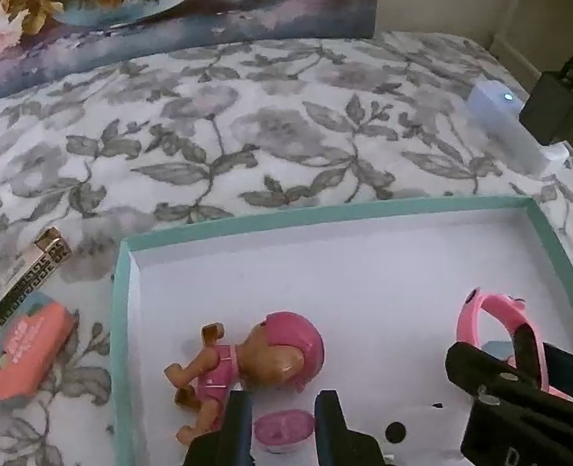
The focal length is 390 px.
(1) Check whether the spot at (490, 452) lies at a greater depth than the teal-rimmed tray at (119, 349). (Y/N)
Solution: N
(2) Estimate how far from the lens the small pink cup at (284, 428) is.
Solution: Approximately 17 cm.
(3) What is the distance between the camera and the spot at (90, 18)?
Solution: Close to 35 cm.
